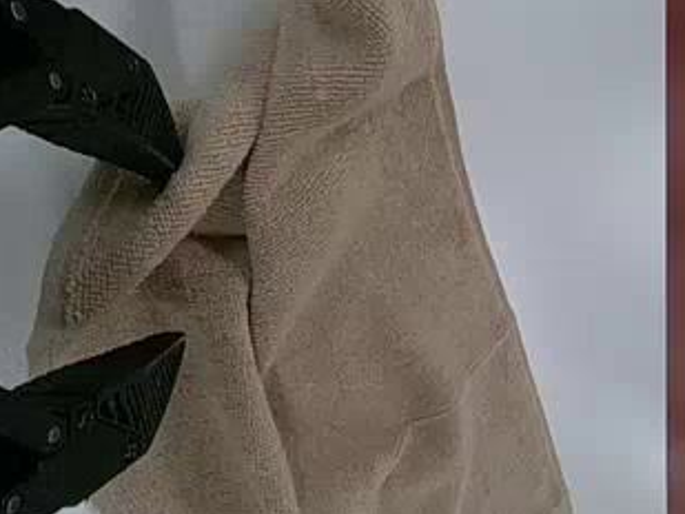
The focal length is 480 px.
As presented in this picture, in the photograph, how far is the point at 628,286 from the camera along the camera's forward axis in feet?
1.403

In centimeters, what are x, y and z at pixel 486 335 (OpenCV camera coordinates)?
(10.5, 5.7, 34.7)

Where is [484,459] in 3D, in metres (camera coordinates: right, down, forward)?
(0.110, 0.157, 0.368)

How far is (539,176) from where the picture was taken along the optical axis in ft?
1.153

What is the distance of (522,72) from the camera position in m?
0.326

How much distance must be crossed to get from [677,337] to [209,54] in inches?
104.88

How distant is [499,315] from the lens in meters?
0.352

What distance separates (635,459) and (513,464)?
0.202 metres

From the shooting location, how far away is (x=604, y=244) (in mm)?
400

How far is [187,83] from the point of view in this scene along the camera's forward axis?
241 millimetres

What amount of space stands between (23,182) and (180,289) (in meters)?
0.083

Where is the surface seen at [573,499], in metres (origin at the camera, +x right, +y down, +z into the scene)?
(0.220, 0.232, 0.448)

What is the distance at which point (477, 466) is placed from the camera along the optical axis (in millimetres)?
364

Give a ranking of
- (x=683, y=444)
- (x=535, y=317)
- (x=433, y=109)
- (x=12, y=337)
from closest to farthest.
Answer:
(x=12, y=337) → (x=433, y=109) → (x=535, y=317) → (x=683, y=444)

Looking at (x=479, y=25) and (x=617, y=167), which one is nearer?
(x=479, y=25)

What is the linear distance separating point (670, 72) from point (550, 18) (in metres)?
1.975

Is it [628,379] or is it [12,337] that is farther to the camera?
[628,379]

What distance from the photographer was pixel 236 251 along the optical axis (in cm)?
24.9

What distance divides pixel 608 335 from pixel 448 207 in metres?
0.229

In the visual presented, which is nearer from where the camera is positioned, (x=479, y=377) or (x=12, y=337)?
(x=12, y=337)

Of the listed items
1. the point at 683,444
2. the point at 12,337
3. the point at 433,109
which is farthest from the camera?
the point at 683,444

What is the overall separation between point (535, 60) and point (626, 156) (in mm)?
131

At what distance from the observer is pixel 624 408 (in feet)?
1.512
